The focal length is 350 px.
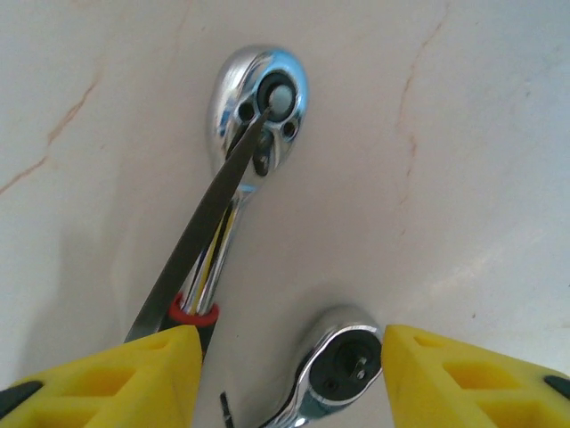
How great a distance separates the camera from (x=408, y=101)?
4.63 inches

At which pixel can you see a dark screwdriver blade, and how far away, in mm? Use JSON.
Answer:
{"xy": [210, 224], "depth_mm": 102}

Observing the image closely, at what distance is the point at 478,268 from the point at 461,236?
0.59 inches

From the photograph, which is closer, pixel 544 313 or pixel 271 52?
pixel 271 52

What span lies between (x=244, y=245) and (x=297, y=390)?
0.05m

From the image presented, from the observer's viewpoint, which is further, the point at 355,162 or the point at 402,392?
the point at 355,162

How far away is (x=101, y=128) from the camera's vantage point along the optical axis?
114mm

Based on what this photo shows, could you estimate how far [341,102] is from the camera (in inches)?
4.59

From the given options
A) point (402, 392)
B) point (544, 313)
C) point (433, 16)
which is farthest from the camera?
point (544, 313)

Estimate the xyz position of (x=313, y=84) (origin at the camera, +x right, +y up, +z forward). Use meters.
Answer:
(0.009, 0.042, 0.115)

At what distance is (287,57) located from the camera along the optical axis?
97 mm

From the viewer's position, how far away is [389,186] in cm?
12.3

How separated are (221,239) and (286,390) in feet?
0.21

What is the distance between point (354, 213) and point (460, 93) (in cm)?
5.4

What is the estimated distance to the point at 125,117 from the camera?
0.373ft

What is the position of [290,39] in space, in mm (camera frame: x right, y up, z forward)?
(2, 56, 112)

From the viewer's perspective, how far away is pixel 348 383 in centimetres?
11.9

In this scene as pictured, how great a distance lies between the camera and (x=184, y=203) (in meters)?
0.12
